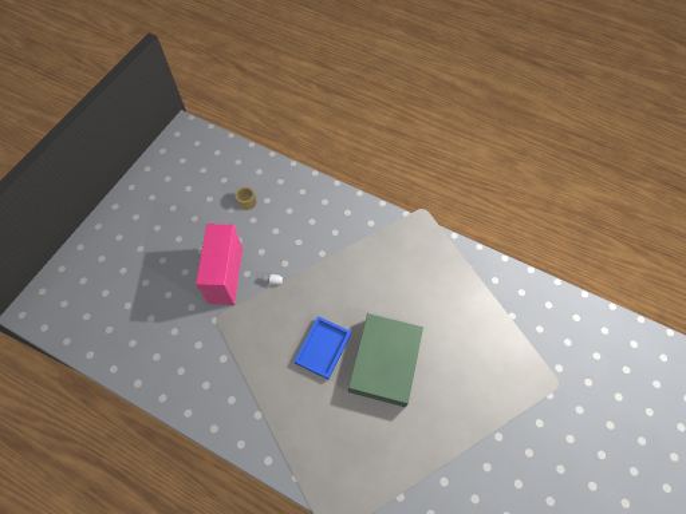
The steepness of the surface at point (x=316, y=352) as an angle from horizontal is 0 degrees.
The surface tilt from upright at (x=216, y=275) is 90 degrees.
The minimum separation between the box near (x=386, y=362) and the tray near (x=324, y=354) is 2 cm.
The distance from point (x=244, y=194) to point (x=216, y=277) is 23 cm.
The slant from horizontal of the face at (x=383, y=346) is 0 degrees.
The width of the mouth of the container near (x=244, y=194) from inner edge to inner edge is 3 cm.
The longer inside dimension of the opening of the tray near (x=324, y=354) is 8 cm.
